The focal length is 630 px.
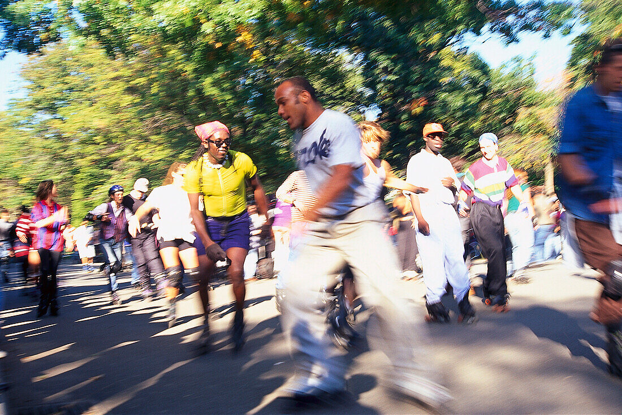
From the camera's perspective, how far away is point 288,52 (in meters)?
16.7

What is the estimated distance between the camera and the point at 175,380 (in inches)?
180

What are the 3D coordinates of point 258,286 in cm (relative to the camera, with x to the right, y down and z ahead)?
(-99, 151, 1190)

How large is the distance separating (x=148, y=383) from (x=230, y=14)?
10526 mm

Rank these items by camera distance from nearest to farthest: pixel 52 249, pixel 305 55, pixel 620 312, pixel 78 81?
1. pixel 620 312
2. pixel 52 249
3. pixel 305 55
4. pixel 78 81

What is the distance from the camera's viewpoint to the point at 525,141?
25.1m

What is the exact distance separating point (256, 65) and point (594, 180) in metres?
13.5

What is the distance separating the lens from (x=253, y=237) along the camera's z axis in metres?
13.0

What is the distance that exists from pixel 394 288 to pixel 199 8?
37.9 feet

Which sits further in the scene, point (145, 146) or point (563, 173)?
point (145, 146)

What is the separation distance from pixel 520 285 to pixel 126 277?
38.9 feet

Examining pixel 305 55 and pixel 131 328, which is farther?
pixel 305 55

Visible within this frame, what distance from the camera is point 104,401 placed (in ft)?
13.6

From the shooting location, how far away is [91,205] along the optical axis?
2348 centimetres

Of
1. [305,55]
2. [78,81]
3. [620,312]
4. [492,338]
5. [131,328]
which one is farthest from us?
[78,81]

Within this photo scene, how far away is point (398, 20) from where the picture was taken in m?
17.8

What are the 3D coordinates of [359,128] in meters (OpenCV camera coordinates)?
(0.45, -0.74, 5.82)

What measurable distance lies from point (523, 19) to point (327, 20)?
957cm

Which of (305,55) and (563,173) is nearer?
(563,173)

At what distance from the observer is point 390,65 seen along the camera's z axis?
61.9 ft

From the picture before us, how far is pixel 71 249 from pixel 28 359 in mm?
10318

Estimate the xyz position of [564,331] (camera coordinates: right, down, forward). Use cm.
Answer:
(219, 107, 543)

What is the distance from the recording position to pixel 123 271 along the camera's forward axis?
68.9ft
